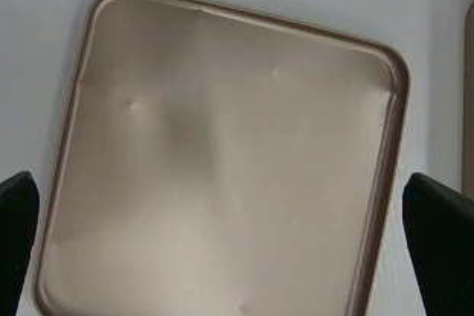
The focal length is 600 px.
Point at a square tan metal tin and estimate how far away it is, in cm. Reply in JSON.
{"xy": [233, 136], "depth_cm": 33.8}
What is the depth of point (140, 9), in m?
0.33
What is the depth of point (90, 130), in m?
0.32
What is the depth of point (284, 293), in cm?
34.6
